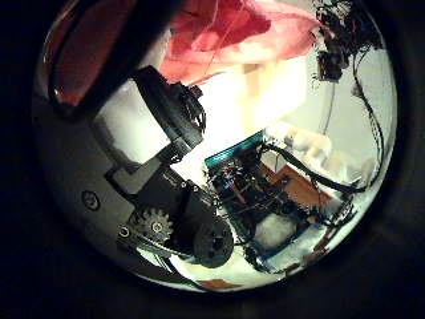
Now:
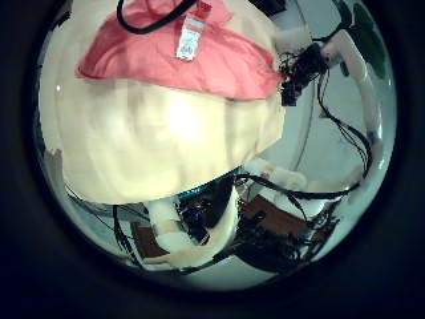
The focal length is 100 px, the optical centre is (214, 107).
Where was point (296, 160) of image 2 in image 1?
[322, 128]
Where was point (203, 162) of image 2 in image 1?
[225, 125]
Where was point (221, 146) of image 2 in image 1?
[240, 108]
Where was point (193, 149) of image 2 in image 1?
[213, 111]
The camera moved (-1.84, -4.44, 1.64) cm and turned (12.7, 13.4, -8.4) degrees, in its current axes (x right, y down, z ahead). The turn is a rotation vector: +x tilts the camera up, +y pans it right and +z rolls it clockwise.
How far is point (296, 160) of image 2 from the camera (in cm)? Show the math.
Match in image 1: (322, 128)
Lens distortion: too large to triangulate
Estimated depth ≈ 86.9 cm
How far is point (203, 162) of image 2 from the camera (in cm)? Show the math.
Match in image 1: (225, 125)
Lens distortion: too large to triangulate
Estimated depth ≈ 28.7 cm
